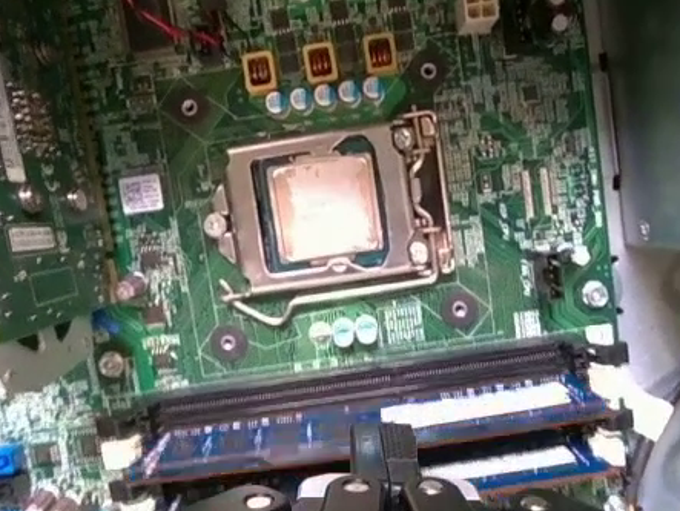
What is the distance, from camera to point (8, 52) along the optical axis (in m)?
0.148

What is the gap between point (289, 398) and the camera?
0.190 m

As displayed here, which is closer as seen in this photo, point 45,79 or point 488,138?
point 45,79

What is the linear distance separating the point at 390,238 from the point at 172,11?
9.7 centimetres

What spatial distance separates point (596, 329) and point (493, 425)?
5.3 centimetres

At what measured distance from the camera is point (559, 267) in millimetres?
185

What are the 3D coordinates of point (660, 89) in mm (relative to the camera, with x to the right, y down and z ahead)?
(89, -46, 170)

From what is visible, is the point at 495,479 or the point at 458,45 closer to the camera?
the point at 495,479

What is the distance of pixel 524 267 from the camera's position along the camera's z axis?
19.3cm

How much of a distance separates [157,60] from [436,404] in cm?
13.6

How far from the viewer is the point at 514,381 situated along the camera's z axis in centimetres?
18.6

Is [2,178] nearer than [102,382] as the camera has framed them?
Yes

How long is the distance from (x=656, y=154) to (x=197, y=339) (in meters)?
0.149

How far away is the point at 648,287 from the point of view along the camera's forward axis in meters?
0.203

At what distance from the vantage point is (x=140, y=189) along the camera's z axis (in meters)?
0.192

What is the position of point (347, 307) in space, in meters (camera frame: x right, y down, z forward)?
(0.002, 0.017, 0.193)

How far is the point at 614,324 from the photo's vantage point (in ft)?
0.639

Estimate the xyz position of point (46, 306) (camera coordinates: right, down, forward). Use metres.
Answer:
(-0.072, 0.012, 0.146)

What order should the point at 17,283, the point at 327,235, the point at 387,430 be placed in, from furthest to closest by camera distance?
the point at 327,235
the point at 387,430
the point at 17,283

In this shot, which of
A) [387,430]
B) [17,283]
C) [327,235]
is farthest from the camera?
[327,235]

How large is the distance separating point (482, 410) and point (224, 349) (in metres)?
0.082

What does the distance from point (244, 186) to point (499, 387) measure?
99mm

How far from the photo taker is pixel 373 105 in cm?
18.8
